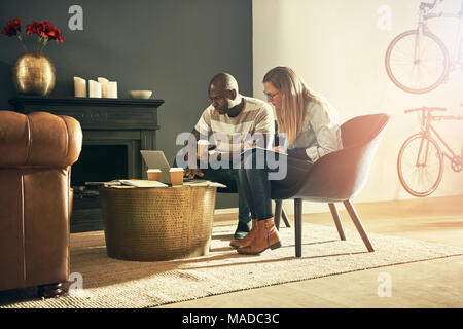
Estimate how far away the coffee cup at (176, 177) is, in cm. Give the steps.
Opposite edges: (176, 167), (176, 185)
Real size ≈ 9.4 cm
Size in pixels = 185 − 167 = 18 px
Focal length ≈ 510 px
Depth = focal length × real size ÷ size in pixels = 510 × 9.4 ÷ 18 = 266.3 cm
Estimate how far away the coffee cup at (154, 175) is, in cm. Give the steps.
Opposite edges: (146, 174), (160, 174)
Real size ≈ 7.2 cm
Size in pixels = 160 − 146 = 14 px
Depth = focal length × real size ÷ size in pixels = 510 × 7.2 ÷ 14 = 262.3 cm
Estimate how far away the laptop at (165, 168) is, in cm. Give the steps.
Opposite edges: (140, 150), (193, 177)
Real size ≈ 32.6 cm
Size in pixels = √((193 − 140)² + (177 − 150)²) = 59 px
Depth = focal length × real size ÷ size in pixels = 510 × 32.6 ÷ 59 = 281.8 cm
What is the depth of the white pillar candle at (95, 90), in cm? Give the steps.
Opposite edges: (94, 80), (94, 97)
Real size ≈ 13.3 cm
Size in pixels = 97 − 80 = 17 px
Depth = focal length × real size ÷ size in pixels = 510 × 13.3 ÷ 17 = 399.0 cm
